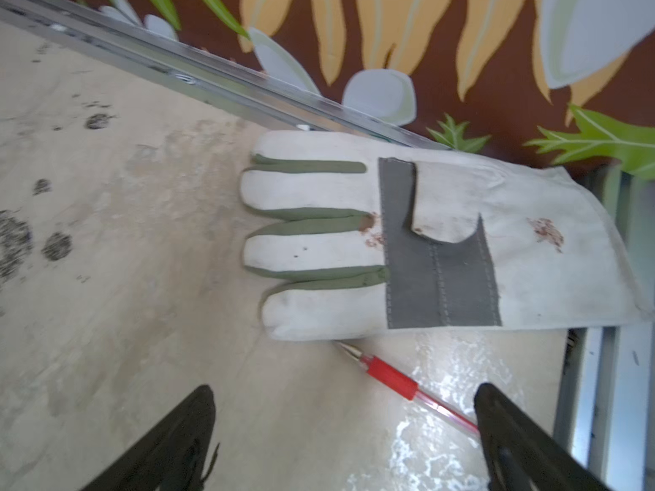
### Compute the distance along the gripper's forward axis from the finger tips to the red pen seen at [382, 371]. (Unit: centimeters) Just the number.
5.4

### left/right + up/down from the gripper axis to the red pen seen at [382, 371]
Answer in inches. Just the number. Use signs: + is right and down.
(+0.9, +2.0)

